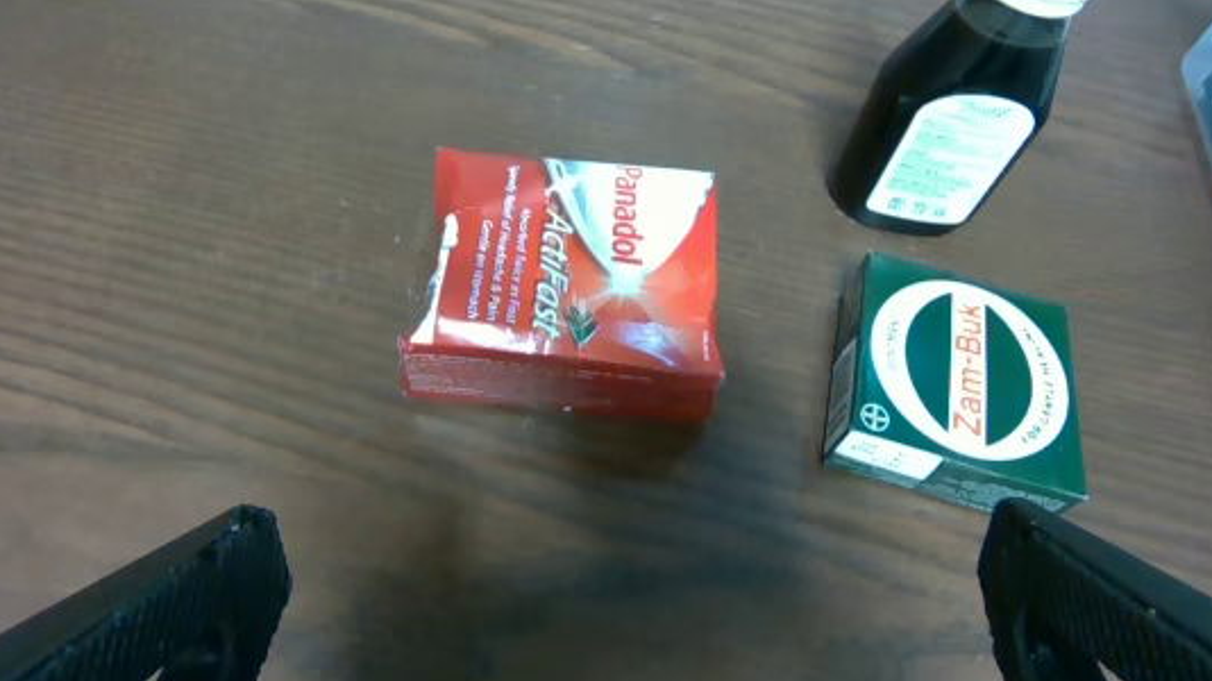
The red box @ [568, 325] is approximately 7.5 centimeters in width.
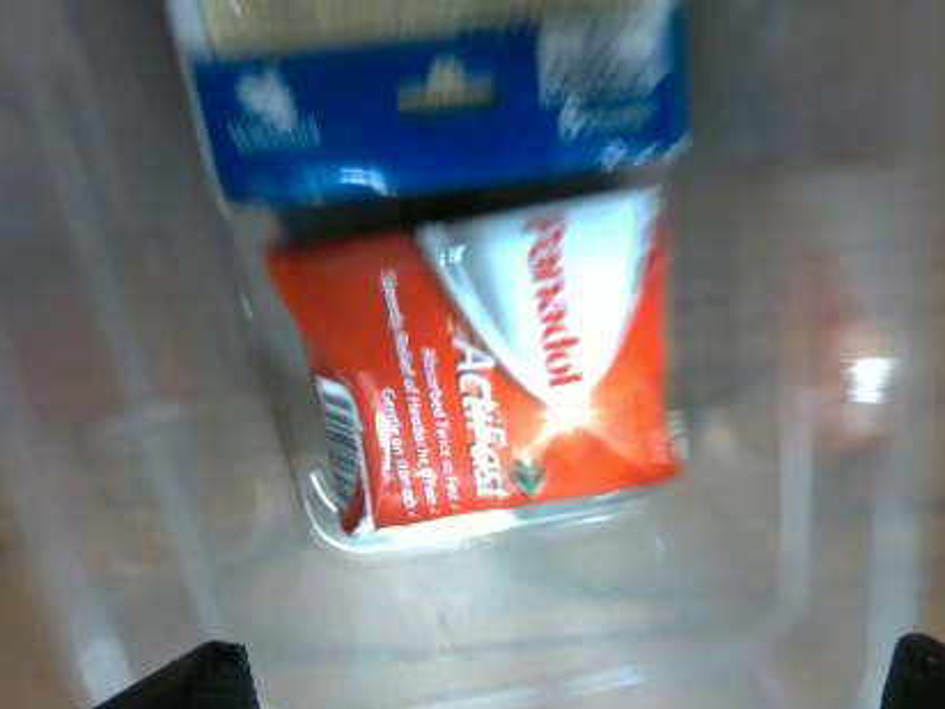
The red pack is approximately 7.9 centimeters in width.
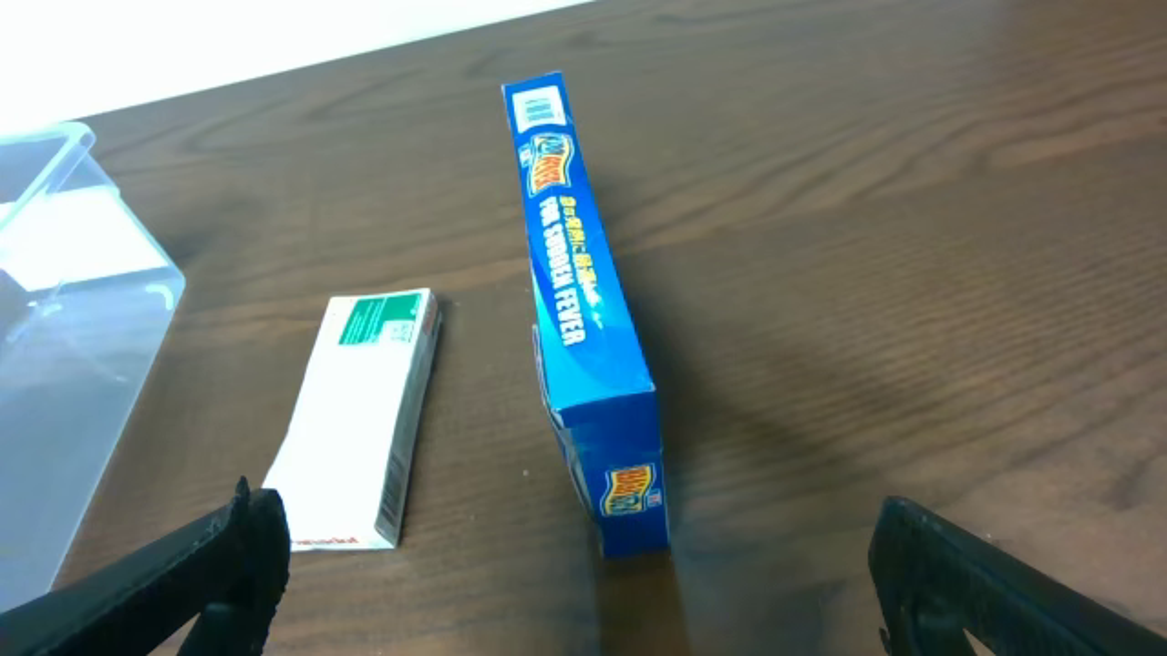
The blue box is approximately 2.5 centimeters in width.
